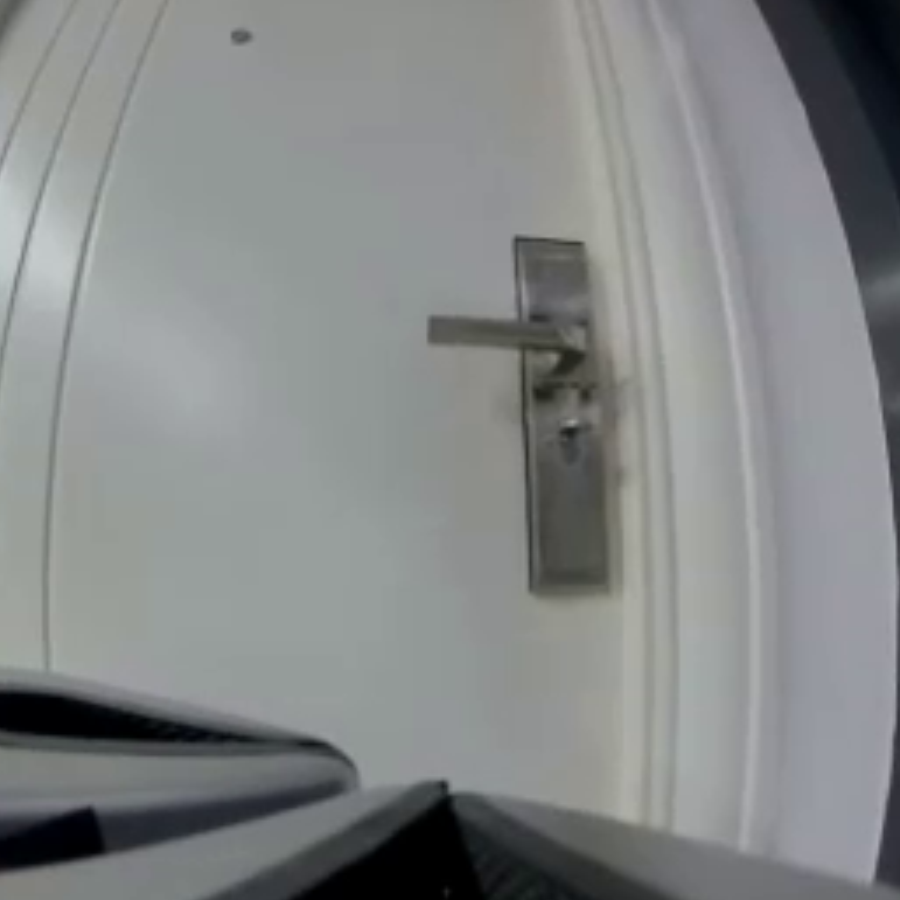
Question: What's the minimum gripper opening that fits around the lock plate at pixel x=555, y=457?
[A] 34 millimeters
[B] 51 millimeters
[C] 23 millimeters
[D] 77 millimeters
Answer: [D] 77 millimeters

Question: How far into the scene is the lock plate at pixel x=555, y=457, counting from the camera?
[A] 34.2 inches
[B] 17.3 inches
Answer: [B] 17.3 inches

